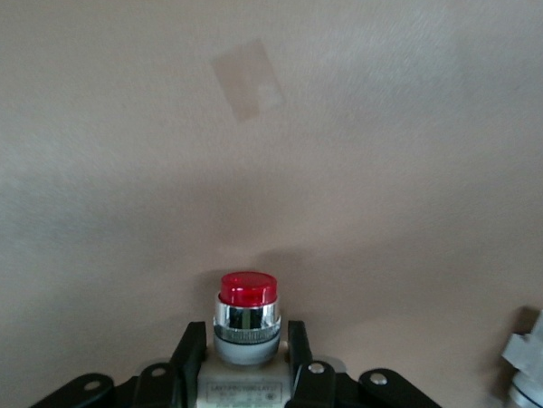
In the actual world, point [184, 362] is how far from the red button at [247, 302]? 3.1cm
